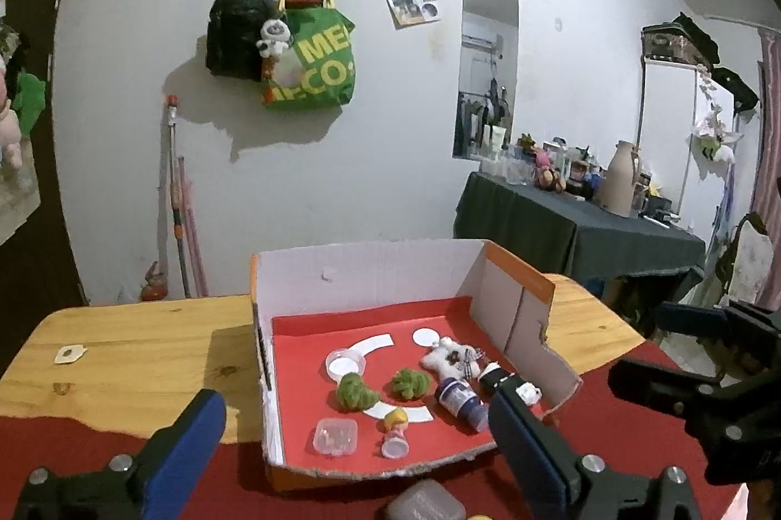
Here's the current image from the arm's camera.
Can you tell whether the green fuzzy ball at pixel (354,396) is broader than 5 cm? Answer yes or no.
no
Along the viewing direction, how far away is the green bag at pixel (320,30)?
about 86.6 cm
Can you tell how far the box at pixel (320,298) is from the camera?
about 39.4 cm
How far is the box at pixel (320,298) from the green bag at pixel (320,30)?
about 99.9 cm
